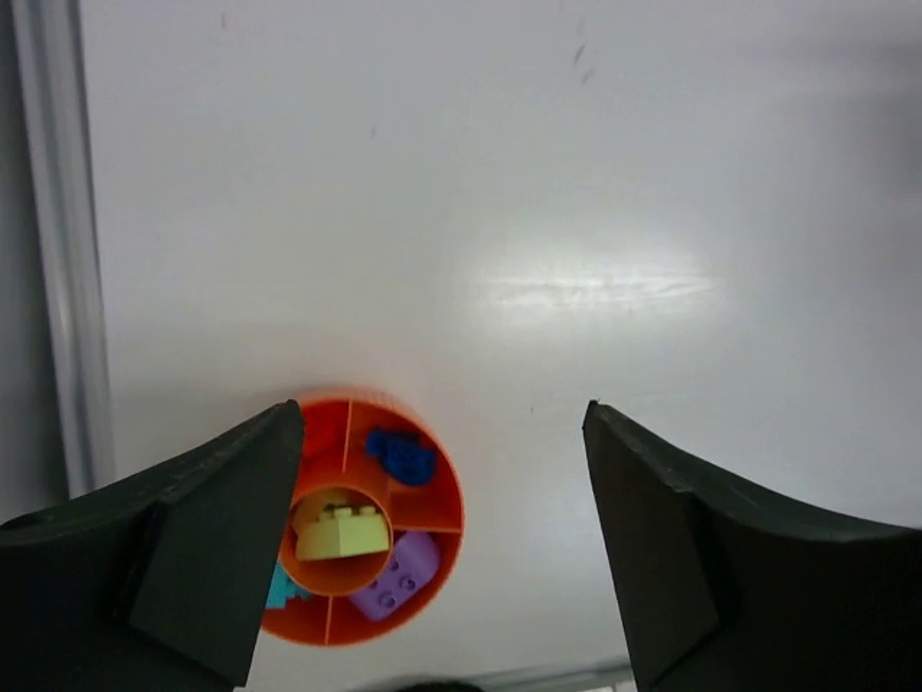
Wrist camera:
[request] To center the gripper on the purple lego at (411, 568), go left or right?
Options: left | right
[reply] left
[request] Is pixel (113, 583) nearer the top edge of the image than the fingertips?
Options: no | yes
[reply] no
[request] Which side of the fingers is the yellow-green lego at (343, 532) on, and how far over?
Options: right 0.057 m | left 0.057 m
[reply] left 0.057 m
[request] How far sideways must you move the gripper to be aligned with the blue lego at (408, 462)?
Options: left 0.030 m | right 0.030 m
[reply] left 0.030 m
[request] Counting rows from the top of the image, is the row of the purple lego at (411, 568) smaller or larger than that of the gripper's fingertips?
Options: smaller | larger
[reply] larger
